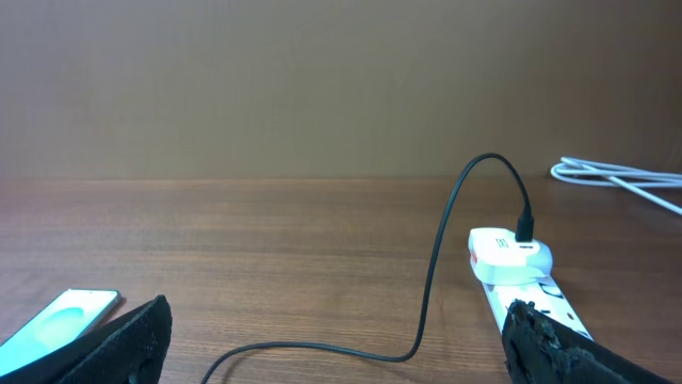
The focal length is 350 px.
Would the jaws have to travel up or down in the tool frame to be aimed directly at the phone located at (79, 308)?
It's down.
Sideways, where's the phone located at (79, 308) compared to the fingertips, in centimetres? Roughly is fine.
Maybe 27 cm to the left.
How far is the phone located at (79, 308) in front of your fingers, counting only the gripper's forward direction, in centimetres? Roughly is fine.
The phone located at (79, 308): 20 cm.
